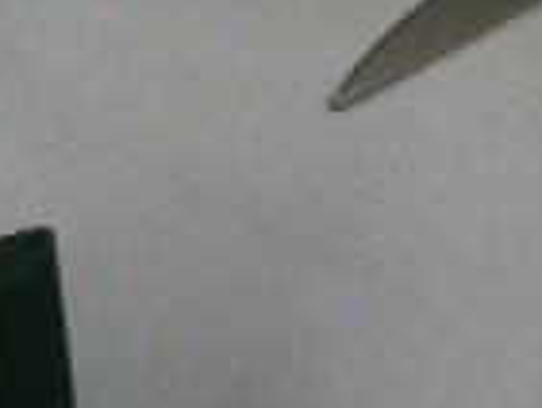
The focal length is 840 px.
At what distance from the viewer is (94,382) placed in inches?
5.06

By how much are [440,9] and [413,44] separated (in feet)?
0.04

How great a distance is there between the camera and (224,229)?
0.475ft

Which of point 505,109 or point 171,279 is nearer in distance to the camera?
point 171,279

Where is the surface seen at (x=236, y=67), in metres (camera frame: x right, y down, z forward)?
(-0.006, -0.027, 0.167)

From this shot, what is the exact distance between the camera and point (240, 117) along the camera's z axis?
15.9 cm

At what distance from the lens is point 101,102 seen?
0.527 feet

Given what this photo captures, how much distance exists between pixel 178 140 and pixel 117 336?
0.130 ft

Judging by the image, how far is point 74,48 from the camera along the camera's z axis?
16.9 cm

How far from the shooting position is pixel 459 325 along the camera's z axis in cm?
13.5

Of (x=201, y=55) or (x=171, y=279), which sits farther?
(x=201, y=55)

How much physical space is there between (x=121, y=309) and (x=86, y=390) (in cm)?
1.4

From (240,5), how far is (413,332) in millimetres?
81

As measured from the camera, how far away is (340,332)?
0.13 meters

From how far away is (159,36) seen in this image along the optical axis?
0.562 feet

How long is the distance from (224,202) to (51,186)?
1.15 inches

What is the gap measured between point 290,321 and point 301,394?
1.3 centimetres

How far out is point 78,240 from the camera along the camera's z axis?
143 mm

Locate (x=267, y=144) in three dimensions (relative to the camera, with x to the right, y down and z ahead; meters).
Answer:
(0.000, -0.011, 0.156)

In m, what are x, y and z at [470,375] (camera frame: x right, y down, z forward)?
(0.032, 0.027, 0.129)
